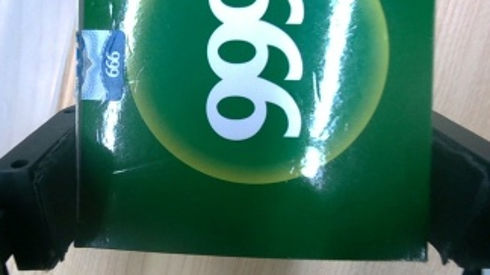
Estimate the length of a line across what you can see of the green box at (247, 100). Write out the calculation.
Real size: about 7.8 cm
Edges: (78, 99), (429, 102)
Apparent size = sqrt((429 - 78)^2 + (102 - 99)^2) = 351 px
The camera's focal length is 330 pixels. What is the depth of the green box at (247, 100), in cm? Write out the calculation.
Distance = focal length * real size / apparent size = 330 * 7.8 / 351 = 7.3 cm
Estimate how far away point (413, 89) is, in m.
0.07
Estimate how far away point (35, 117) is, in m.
0.15
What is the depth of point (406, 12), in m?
0.07
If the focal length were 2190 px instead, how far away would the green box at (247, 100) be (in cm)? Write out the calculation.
Distance = focal length * real size / apparent size = 2190 * 7.8 / 351 = 48.7 cm
